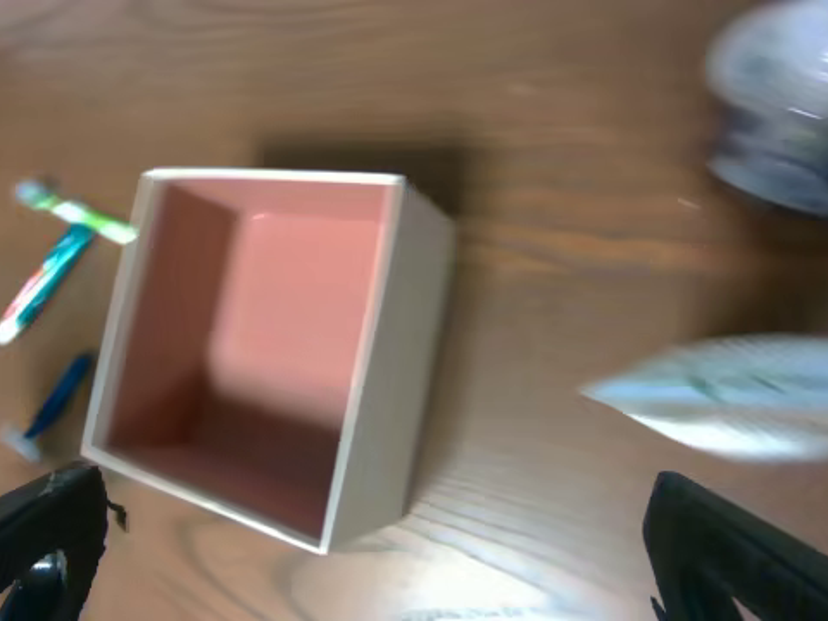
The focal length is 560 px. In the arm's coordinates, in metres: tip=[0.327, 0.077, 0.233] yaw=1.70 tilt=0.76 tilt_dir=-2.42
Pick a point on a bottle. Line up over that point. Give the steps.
Bottle: pixel (816, 62)
Where the gripper would land: (580, 441)
Offset right in the image ≈ 0.096 m
Offset up in the image ≈ 0.126 m
Image right, in the arm's axes = (cos(yaw), sin(yaw)) = (cos(1.70), sin(1.70)) = (-0.129, 0.992)
Image up, in the arm's axes = (-sin(yaw), cos(yaw)) = (-0.992, -0.129)
Move = offset right × image right + offset up × image up = 0.096 × (-0.129, 0.992) + 0.126 × (-0.992, -0.129) = (-0.137, 0.079) m
New position = tip + move = (0.327, 0.077) + (-0.137, 0.079) = (0.190, 0.156) m
Distance to move = √((-0.137)² + 0.079²) = 0.158 m
Lined up before moving (within 0.02 m)? 0.158 ≥ 0.02, so no
